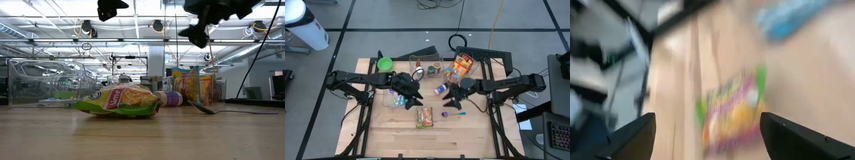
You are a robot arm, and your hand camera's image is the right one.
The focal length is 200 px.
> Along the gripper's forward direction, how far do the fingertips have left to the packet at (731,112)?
15.6 cm
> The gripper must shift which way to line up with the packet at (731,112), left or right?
right
